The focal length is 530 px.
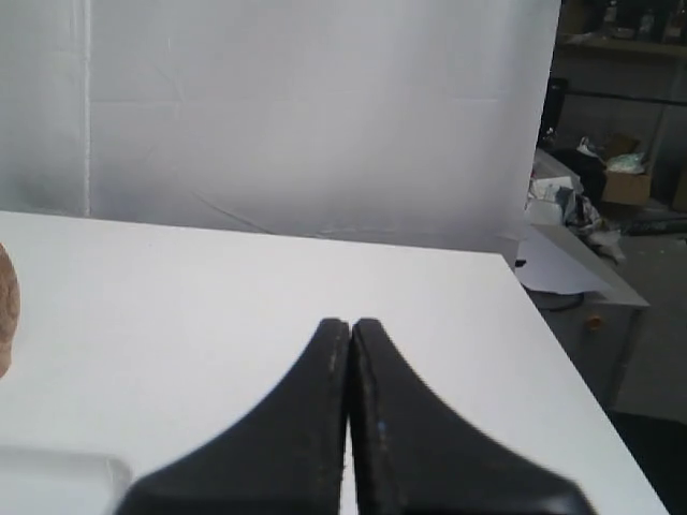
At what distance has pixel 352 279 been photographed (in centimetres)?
63.6

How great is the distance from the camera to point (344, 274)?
649 millimetres

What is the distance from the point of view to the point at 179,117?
787 millimetres

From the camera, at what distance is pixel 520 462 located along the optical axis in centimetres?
6.3

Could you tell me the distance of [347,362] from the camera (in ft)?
0.317

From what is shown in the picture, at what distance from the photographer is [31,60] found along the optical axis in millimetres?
739

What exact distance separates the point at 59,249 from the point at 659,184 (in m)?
3.950

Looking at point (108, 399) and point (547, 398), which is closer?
point (108, 399)

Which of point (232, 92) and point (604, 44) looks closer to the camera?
point (232, 92)

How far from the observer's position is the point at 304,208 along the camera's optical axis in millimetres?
844

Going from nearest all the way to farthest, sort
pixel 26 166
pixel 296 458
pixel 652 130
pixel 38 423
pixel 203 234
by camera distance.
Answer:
pixel 296 458 < pixel 38 423 < pixel 203 234 < pixel 26 166 < pixel 652 130

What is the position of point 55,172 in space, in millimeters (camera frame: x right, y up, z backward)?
(-435, 98, -809)

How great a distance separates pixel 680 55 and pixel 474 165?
295.0 centimetres

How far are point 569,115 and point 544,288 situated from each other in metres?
2.878

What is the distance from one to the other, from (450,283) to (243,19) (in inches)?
18.00

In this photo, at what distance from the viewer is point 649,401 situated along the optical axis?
6.187ft

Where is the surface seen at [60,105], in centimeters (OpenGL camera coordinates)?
(-40.5, 18.9, -76.8)
